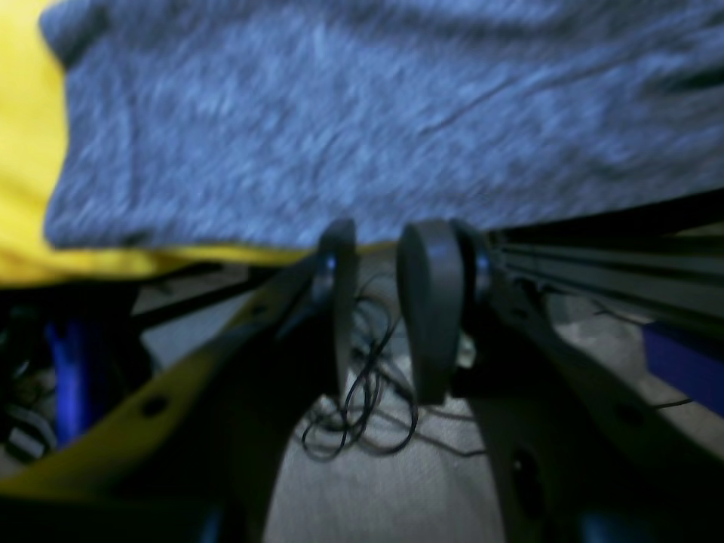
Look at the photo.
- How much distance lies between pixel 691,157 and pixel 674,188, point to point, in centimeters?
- 1.1 cm.
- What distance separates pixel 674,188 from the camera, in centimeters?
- 13.6 cm.
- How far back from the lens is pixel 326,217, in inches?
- 5.9 in.
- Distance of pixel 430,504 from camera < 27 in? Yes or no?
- No.
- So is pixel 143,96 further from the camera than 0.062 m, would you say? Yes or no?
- Yes.
